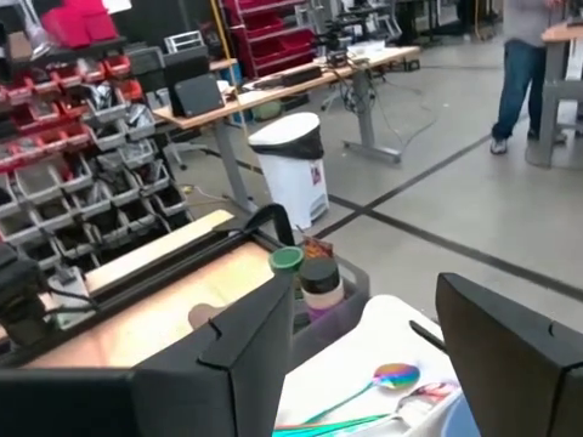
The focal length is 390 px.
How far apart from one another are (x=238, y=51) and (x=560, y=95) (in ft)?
11.43

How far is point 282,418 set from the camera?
40.3cm

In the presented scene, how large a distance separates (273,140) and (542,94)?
1.77 m

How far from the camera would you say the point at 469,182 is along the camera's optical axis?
247.3 cm

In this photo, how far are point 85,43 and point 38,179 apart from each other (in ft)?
2.25

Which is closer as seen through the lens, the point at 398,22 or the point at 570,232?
the point at 570,232

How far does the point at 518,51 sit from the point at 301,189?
1585 mm

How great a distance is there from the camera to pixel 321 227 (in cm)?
241.2

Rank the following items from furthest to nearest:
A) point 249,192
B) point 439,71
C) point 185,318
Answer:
1. point 439,71
2. point 249,192
3. point 185,318

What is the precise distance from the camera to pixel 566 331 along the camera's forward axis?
0.213 ft

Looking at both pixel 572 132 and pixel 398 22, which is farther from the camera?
pixel 398 22

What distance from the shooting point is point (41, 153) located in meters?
1.96

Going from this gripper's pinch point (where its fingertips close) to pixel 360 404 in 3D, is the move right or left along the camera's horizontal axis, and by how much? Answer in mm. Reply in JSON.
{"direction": "right", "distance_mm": 51}

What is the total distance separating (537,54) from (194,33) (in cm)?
368.3

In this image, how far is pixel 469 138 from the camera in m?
3.05

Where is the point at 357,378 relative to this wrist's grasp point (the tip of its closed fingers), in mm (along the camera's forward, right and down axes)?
(323, 54, 159)

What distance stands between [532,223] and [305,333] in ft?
6.50

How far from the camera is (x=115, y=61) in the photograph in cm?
200.6

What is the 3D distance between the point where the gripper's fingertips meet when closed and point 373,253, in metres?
2.01

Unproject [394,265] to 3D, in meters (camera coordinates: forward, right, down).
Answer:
(1.932, 0.518, 0.235)

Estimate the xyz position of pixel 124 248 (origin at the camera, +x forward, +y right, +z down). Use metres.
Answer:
(2.231, -0.907, 0.164)

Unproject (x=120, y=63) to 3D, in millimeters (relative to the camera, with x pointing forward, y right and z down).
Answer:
(2014, -837, -765)

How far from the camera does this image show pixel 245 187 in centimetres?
302.4

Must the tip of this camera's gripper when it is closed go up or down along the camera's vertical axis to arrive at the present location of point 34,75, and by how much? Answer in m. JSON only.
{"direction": "up", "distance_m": 0.667}

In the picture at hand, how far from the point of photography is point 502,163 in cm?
259.3

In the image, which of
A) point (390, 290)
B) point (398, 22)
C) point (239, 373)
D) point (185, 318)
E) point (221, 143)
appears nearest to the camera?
point (239, 373)

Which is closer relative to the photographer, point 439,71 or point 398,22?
point 439,71
